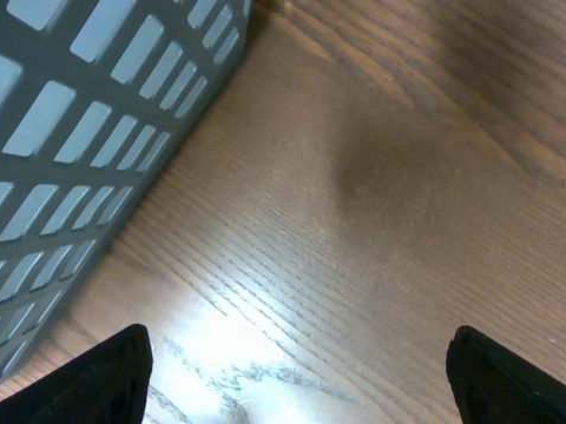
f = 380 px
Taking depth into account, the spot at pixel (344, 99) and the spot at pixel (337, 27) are 5 centimetres apart.
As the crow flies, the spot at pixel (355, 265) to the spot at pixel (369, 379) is 7 centimetres.
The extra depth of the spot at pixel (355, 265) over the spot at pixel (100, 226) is 3 centimetres.
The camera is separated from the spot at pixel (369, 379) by 25 centimetres.
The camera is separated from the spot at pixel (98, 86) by 13 centimetres.
